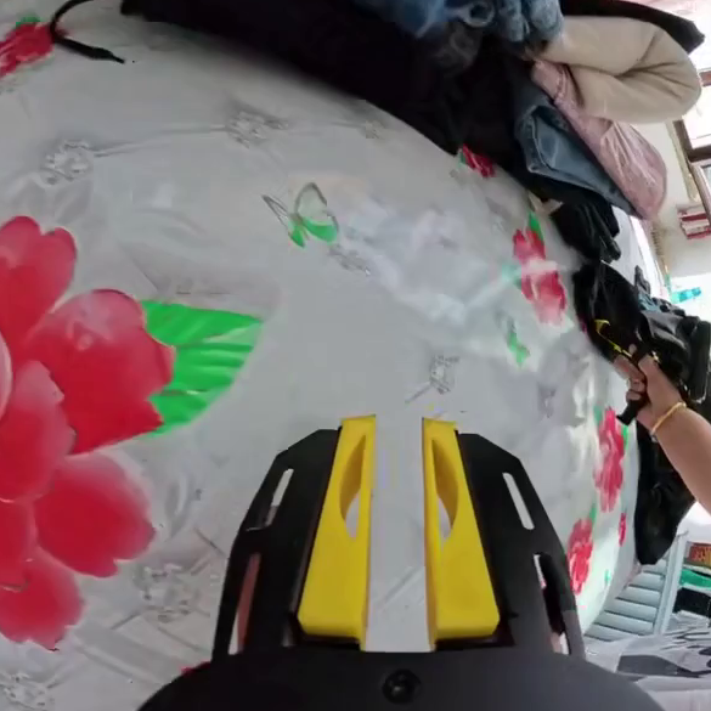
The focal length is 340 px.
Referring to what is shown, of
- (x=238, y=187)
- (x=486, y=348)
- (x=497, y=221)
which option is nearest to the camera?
(x=238, y=187)

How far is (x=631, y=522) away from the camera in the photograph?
49.2 centimetres

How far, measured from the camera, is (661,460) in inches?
21.70

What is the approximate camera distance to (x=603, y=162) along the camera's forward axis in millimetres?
300

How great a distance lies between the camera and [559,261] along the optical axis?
0.412 meters

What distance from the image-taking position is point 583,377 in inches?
15.67

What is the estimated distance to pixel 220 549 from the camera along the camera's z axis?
0.134 m

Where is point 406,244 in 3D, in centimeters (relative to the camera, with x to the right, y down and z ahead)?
(3.4, -8.0, 23.8)

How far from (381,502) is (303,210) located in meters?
0.178

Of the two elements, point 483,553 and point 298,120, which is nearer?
point 483,553

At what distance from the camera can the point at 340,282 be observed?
0.655 ft

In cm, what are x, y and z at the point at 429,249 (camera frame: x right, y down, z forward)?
(5.4, -8.2, 25.2)

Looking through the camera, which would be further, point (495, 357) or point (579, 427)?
point (579, 427)

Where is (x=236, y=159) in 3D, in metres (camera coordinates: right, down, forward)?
(-0.069, -0.111, 0.174)

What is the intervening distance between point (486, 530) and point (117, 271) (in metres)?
0.171

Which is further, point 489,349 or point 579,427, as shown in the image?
point 579,427

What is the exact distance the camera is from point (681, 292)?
1363 millimetres

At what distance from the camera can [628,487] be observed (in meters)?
0.490

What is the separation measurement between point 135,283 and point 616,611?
2.264 metres

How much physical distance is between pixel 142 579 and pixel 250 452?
0.253 feet

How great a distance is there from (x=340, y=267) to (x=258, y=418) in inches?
3.90

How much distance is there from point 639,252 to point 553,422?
115.6cm

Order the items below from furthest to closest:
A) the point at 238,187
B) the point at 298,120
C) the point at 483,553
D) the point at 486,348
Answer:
the point at 486,348 > the point at 298,120 > the point at 238,187 > the point at 483,553
